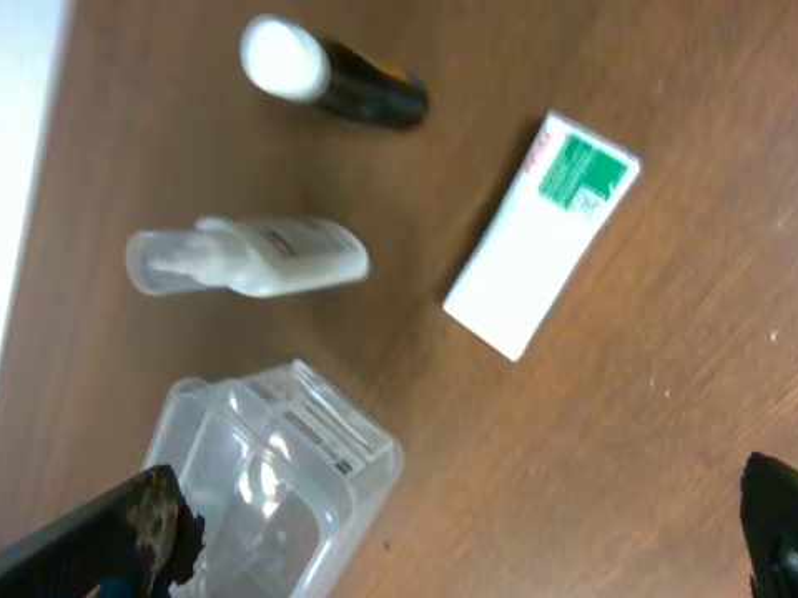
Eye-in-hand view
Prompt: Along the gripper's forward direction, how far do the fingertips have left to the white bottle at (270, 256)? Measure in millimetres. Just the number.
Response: 191

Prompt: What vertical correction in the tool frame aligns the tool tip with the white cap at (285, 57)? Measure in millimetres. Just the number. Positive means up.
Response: 69

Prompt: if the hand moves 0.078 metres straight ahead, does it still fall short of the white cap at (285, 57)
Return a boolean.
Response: True

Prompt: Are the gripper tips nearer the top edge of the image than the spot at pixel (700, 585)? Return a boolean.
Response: True

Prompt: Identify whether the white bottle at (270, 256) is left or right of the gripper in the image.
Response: left

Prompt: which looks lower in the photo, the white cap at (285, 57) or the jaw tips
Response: The jaw tips

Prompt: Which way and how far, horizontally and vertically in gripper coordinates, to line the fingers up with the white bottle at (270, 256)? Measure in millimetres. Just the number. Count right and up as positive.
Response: [-90, -26]

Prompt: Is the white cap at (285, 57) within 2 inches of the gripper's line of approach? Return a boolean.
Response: False

